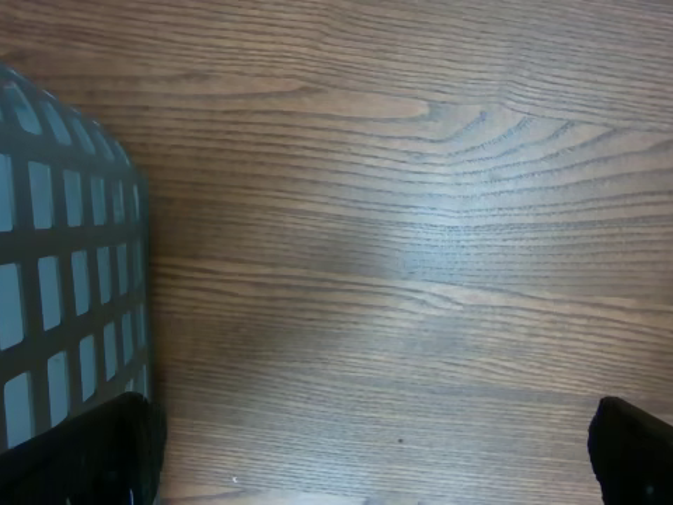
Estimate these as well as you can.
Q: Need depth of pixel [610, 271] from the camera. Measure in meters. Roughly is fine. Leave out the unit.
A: 0.31
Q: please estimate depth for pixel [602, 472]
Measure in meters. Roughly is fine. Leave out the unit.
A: 0.09
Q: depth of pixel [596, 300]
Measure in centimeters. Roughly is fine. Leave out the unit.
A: 31
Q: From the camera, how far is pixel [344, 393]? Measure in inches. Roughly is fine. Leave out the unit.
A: 13
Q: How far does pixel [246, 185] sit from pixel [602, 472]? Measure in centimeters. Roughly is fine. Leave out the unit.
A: 27
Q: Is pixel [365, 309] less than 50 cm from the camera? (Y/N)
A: Y
